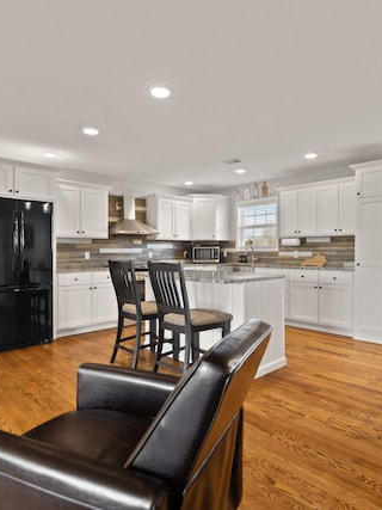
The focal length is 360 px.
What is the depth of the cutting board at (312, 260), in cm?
541.4
